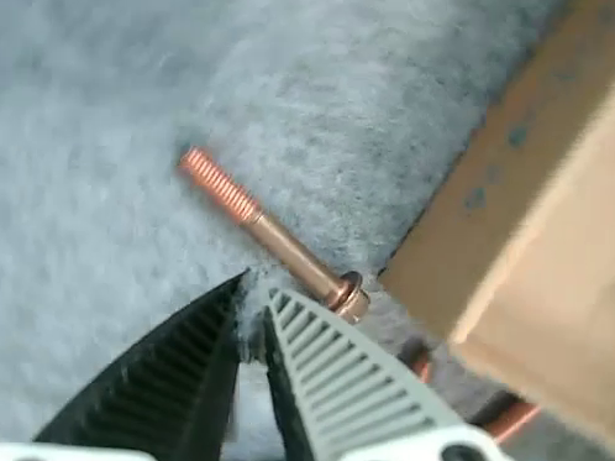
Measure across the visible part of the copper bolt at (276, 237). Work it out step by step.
True size ≈ 7.6 cm
Edge pixels: (180, 161), (365, 308)
Size in the image = sqrt((365 - 180)^2 + (308 - 161)^2) = 236 px
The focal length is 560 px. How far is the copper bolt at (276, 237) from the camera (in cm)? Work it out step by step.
Depth = focal length * true size / size in the image = 560 * 7.6 / 236 = 18.0 cm
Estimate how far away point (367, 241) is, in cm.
18.8
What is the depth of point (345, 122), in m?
0.18
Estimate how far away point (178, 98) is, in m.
0.17
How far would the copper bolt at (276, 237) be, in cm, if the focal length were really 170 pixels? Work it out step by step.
Depth = focal length * true size / size in the image = 170 * 7.6 / 236 = 5.5 cm
